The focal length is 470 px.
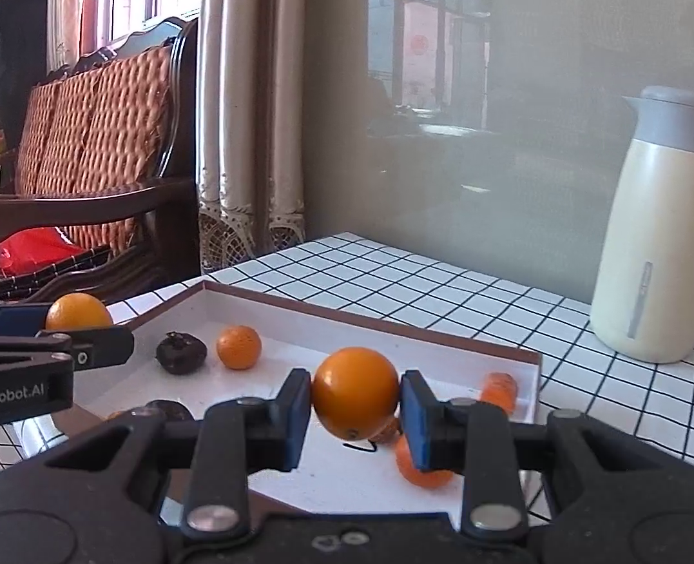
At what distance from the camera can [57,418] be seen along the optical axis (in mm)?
305

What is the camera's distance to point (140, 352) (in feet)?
1.300

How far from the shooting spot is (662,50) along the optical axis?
0.425 metres

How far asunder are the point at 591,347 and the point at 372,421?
40.7 centimetres

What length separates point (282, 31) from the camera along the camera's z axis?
0.694 metres

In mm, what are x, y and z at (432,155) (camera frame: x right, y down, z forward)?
(125, -185, 682)

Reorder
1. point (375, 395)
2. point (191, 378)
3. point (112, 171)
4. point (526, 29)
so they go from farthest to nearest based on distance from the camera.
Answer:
point (112, 171), point (526, 29), point (191, 378), point (375, 395)

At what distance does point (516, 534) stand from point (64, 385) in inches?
5.85

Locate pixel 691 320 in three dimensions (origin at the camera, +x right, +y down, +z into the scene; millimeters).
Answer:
(345, 42, 392)

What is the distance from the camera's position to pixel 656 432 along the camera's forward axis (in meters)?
0.322

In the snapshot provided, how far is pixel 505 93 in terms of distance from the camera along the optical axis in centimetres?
58.0

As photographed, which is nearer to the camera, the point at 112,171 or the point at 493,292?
the point at 493,292

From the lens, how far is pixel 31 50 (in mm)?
1697

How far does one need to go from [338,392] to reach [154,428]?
0.206 ft

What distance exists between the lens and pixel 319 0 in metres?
0.739

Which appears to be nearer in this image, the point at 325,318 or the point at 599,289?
the point at 325,318

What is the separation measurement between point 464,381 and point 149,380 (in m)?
0.267

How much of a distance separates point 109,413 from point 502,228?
0.532 m

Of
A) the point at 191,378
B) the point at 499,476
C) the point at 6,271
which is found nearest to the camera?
the point at 499,476

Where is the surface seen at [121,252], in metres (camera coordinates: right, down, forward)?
(-0.480, -0.060, 0.943)

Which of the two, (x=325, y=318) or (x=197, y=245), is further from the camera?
(x=197, y=245)

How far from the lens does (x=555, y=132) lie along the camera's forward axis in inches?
21.68

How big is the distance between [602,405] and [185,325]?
1.287 ft
